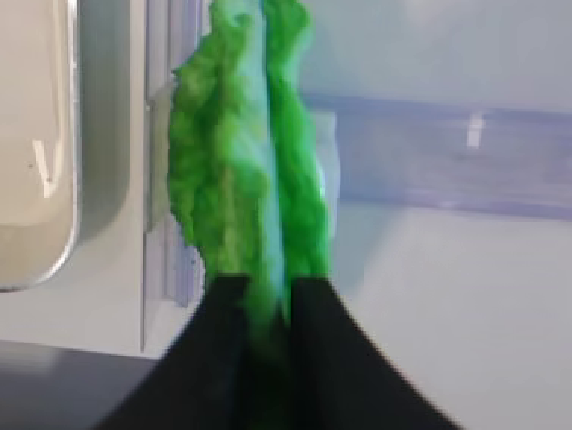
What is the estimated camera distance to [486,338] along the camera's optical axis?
0.254 meters

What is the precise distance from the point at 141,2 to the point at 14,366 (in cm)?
42.5

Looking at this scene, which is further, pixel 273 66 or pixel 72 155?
pixel 72 155

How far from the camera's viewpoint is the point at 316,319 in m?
0.102

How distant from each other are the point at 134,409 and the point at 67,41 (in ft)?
0.532

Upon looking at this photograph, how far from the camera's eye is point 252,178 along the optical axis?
107 mm

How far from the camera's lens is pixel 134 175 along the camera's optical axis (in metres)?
0.239

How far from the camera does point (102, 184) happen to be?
0.790 ft

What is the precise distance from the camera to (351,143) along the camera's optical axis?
0.750ft

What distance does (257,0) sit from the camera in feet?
0.421

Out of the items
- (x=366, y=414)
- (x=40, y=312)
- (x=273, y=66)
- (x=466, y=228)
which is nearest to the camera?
(x=366, y=414)

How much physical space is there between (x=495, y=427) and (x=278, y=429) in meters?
0.177

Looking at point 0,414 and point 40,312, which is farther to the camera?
point 0,414

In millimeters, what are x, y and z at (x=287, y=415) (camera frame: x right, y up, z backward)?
(0, -30, -114)

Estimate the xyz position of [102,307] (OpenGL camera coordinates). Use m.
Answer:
(-0.064, -0.032, -0.261)

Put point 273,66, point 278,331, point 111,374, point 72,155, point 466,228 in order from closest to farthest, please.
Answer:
point 278,331 < point 273,66 < point 72,155 < point 466,228 < point 111,374

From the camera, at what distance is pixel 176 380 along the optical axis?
86mm

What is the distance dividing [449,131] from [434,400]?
0.099m

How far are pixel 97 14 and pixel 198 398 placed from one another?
0.164 metres

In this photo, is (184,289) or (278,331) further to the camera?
(184,289)

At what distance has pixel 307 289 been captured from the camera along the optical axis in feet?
0.370

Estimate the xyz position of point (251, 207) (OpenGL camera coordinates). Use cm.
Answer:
(-0.5, 0.1, -10.7)
